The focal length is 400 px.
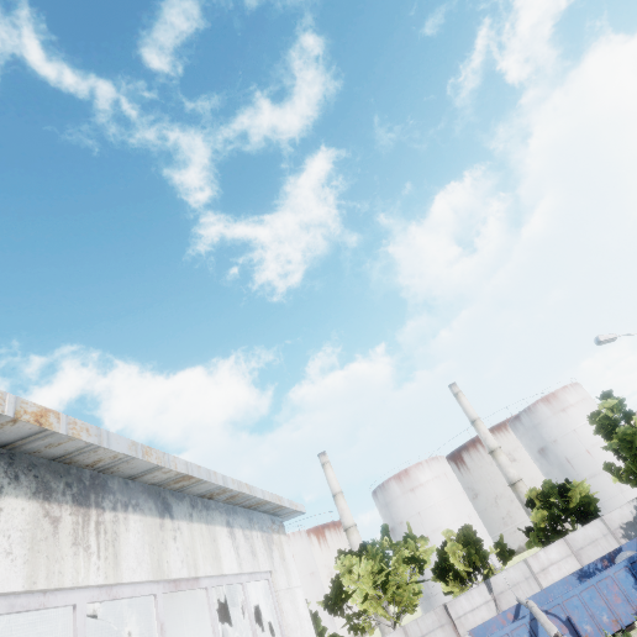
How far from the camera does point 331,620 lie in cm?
5829

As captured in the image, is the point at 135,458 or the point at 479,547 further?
the point at 479,547

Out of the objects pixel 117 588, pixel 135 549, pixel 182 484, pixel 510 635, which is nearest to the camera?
pixel 117 588

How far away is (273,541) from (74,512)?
505 centimetres

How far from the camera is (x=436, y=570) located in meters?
28.9

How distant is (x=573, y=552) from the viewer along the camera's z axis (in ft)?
87.3

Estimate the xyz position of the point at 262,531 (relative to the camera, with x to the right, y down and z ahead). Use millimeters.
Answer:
(-984, 3847, 7617)

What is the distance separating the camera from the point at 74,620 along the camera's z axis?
134 inches

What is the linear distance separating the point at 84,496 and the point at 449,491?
205 ft

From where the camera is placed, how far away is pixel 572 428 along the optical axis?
5605 cm

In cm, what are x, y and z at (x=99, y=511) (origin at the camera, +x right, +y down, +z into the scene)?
(-205, 181, 401)

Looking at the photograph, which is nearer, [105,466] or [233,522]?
[105,466]

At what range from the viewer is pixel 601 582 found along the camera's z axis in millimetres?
20256

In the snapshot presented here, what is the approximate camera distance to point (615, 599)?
1984cm

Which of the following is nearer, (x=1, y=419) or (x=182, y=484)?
(x=1, y=419)

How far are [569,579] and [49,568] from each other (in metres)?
29.9

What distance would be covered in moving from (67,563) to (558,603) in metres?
25.1

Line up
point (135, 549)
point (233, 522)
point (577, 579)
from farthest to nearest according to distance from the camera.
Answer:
1. point (577, 579)
2. point (233, 522)
3. point (135, 549)

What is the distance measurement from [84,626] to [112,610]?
683 centimetres

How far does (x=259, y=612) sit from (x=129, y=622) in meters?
2.77

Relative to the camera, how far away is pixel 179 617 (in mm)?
8429

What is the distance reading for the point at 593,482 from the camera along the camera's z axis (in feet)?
175

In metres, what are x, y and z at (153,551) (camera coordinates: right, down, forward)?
(-1.73, 2.45, 4.51)
